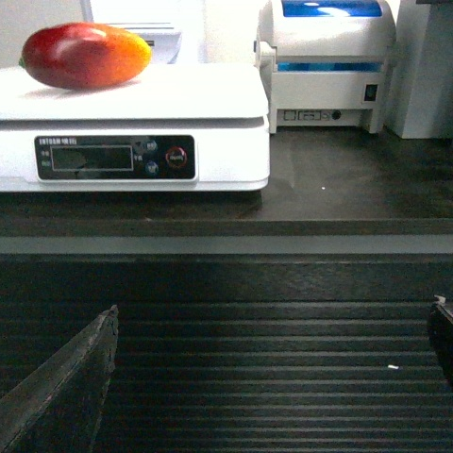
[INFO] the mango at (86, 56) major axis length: 11.6 cm
